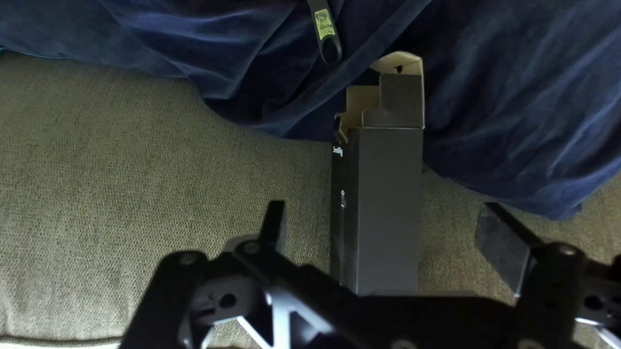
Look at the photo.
Tell me the distance between the camera and the long black box @ <389, 204>.
=> approximately 13.4 in
Quick one: depth of the yellow-green label @ <325, 26>?
=> approximately 14.5 in
The yellow-green label @ <325, 26> to the long black box @ <389, 204>, how far?
=> approximately 7.7 in
Let me know the depth of pixel <457, 23>.
=> approximately 13.8 in
Estimate the distance between the camera and pixel <49, 133>.
=> approximately 15.9 in
